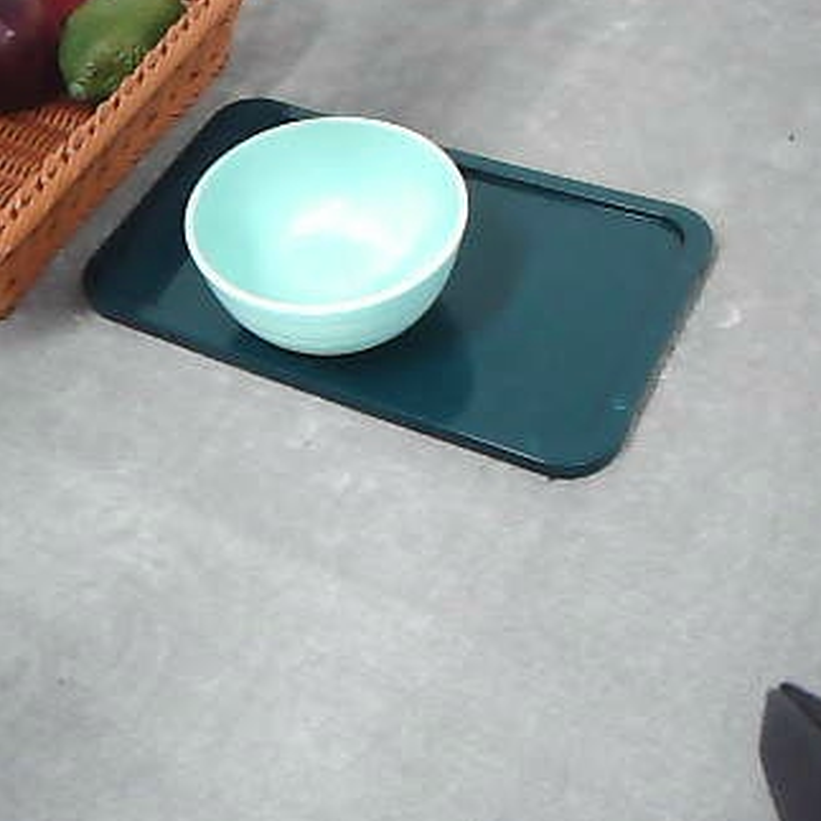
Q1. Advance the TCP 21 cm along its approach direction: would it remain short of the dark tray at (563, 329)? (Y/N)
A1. Y

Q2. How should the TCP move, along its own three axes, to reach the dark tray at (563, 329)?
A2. 98 mm right, 62 mm down and 387 mm forward

